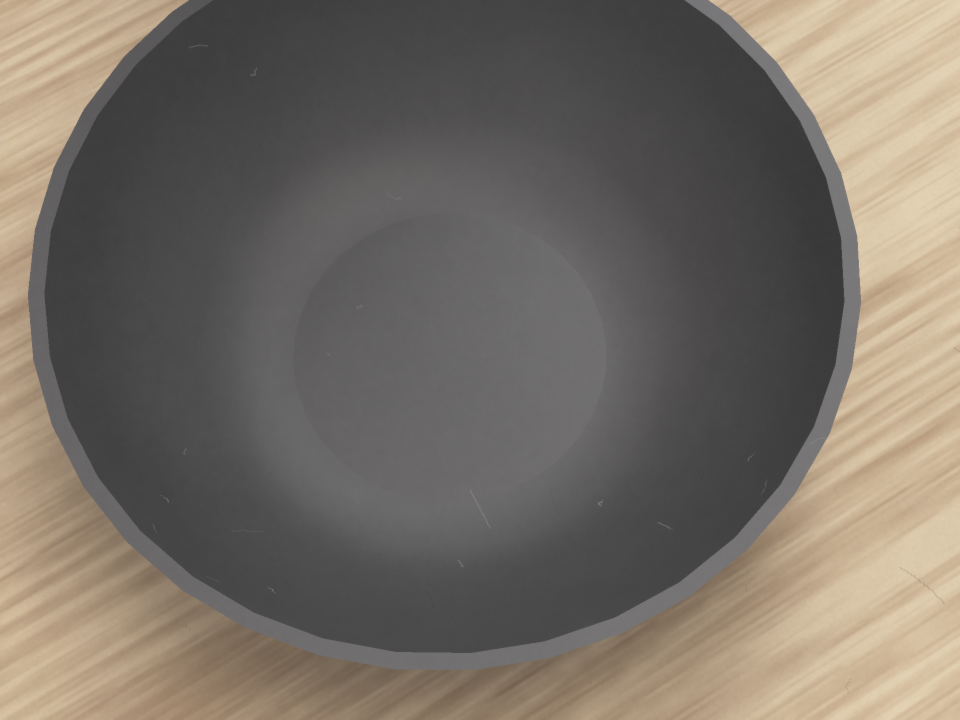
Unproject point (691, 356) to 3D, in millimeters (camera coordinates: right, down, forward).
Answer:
(41, -1, 426)

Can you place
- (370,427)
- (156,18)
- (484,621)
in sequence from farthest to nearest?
(156,18), (370,427), (484,621)

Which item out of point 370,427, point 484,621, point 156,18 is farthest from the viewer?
point 156,18

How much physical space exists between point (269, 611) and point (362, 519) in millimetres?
45

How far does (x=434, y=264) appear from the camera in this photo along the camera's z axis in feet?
1.448

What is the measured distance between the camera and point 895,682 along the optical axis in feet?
1.346

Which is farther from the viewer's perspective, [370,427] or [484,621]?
[370,427]

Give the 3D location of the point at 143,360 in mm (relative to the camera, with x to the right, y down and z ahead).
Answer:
(-64, 0, 416)

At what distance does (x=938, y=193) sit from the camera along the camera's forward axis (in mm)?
450

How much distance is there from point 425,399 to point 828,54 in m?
0.117

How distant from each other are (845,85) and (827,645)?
0.123 meters

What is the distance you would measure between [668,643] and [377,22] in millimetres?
136

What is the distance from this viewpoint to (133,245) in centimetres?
42.1

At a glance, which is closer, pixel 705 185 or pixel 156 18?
pixel 705 185

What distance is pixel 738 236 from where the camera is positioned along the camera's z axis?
424mm

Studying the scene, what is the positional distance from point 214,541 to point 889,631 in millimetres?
129

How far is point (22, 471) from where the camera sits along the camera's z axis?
1.408 feet

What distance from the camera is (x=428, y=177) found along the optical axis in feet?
1.471

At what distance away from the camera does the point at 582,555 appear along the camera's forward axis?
1.335ft

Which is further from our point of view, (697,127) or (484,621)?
(697,127)

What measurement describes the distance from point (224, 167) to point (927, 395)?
14.7 centimetres

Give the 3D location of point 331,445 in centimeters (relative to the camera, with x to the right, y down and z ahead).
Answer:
(-2.9, 1.7, 42.6)

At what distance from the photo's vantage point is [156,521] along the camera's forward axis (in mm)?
388
